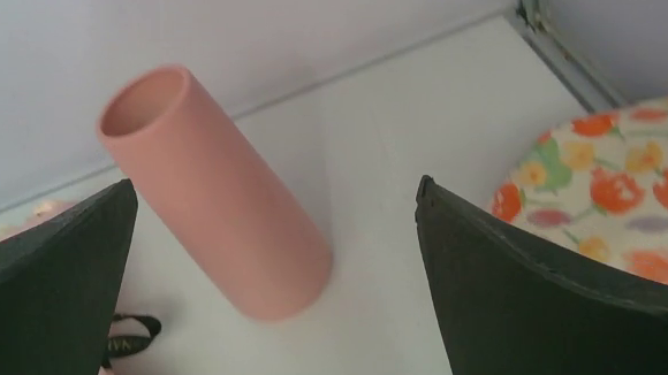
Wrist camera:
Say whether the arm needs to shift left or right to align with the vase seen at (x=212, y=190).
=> Left
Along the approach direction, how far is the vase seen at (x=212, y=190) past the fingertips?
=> 13.2 cm
